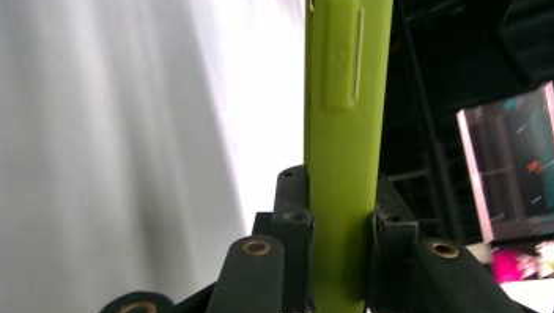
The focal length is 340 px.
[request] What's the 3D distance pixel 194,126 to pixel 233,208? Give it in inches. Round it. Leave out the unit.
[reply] 2
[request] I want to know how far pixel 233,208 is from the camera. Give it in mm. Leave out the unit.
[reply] 207
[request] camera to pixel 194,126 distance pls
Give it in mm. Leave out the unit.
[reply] 192
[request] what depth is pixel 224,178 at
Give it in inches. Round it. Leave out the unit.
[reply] 8
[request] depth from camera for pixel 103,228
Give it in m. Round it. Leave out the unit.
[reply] 0.13
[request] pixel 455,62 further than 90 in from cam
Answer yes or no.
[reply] no
